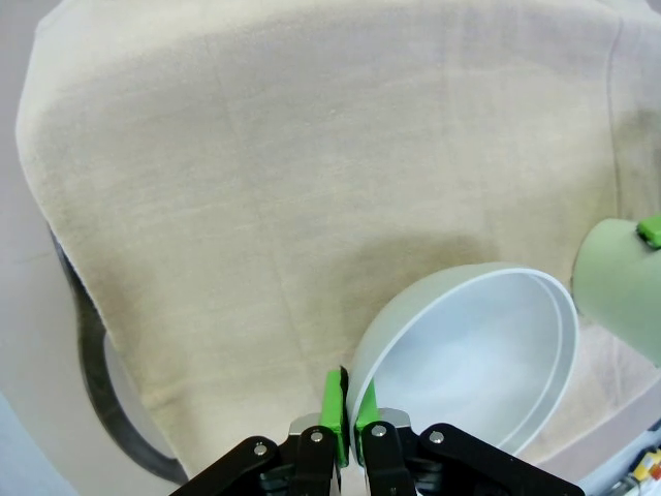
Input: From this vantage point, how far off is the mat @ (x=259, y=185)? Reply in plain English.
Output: About 15.3 cm.
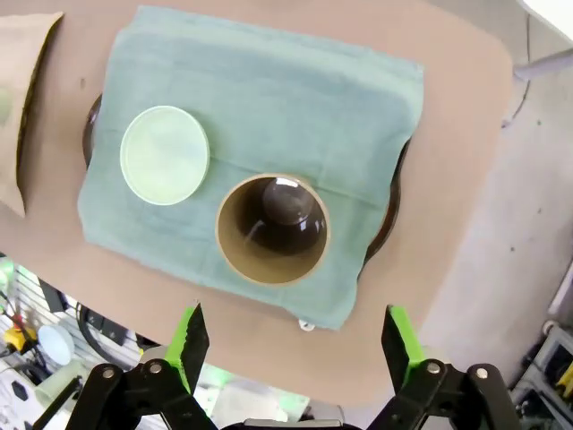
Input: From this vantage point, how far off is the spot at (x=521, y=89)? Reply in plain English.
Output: About 108.1 cm.
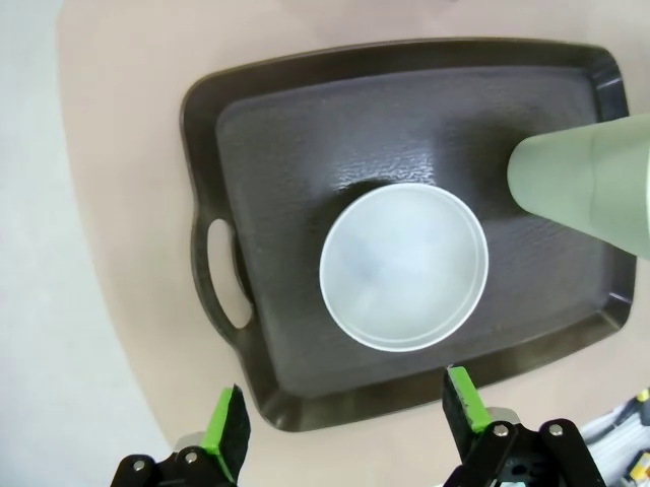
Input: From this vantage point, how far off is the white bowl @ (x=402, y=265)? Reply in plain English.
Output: About 27.5 cm.
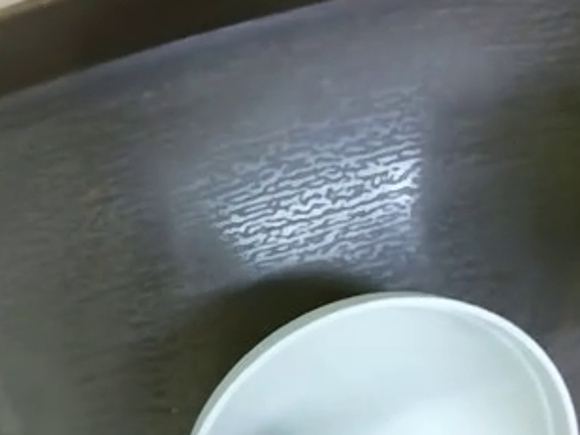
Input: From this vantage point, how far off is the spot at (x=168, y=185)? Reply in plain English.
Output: About 19.5 cm.
